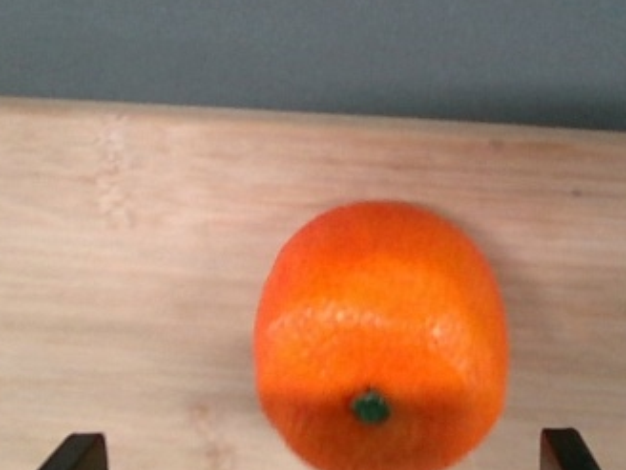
Query: ok so point (405, 295) and point (249, 253), which one is further away from the camera in this shot
Result: point (249, 253)
Query: Let me check the distance from point (405, 295) to point (607, 218).
Result: about 7.4 cm
Query: Please tell me the depth of point (350, 213) as seen from the camera.
Result: about 19.9 cm
Query: Roughly how far is point (249, 253) from point (386, 159) in the actual scene?
Result: about 5.1 cm
Query: Estimate how far from the lens point (312, 352) is.
Result: about 17.4 cm
Query: need distance point (350, 213) to point (168, 136)
Result: about 5.9 cm
